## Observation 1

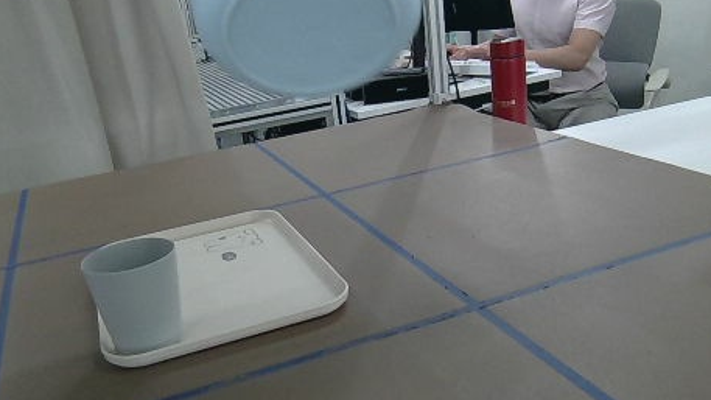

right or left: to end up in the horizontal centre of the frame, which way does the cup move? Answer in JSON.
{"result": "right"}

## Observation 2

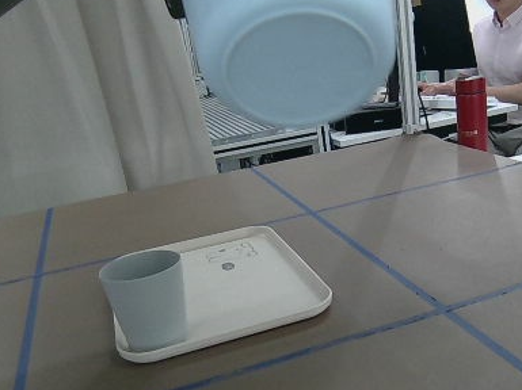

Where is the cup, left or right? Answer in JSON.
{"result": "left"}

